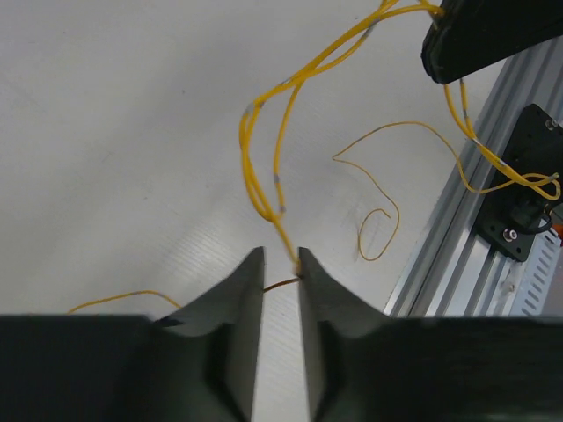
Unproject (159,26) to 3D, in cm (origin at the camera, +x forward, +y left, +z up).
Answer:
(30.3, 10.1, 17.4)

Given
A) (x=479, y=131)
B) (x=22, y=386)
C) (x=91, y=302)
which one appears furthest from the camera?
(x=479, y=131)

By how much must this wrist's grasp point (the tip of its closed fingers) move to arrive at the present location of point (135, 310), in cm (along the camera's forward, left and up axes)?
(10.5, 10.0, -4.9)

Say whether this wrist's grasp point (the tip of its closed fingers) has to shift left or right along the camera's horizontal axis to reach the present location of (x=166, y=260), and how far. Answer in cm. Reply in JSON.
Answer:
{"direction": "left", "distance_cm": 8.1}

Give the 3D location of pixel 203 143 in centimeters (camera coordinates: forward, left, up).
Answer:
(29.3, 6.0, 6.6)

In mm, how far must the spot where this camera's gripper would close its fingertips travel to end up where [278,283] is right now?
141

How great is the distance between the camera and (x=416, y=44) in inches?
15.21

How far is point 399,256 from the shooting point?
0.326 meters

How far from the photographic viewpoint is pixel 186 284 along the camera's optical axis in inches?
10.54

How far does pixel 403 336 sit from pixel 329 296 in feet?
0.180

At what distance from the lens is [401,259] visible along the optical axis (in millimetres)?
325

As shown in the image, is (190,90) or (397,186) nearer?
(190,90)

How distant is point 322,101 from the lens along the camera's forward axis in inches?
13.15

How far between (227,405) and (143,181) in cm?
22.6

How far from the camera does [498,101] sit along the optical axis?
1.335 ft

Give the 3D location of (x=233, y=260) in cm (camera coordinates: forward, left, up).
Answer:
(28.1, 3.3, -3.2)

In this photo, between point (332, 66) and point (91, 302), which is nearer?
point (91, 302)

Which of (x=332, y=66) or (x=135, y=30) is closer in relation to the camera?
(x=135, y=30)

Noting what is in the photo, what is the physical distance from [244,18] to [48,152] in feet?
0.708

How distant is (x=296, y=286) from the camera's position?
0.292m

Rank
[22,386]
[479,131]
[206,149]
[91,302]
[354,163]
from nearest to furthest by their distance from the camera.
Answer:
[22,386], [91,302], [206,149], [354,163], [479,131]

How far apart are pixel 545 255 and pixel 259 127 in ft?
1.152

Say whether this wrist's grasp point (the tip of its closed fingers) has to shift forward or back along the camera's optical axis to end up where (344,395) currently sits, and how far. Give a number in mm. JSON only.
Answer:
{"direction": "back", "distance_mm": 89}

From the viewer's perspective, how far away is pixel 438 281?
33.2 centimetres

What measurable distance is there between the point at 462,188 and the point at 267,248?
230 mm

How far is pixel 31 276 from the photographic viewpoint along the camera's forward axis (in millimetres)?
240

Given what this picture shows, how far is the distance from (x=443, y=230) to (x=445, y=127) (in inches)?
4.67
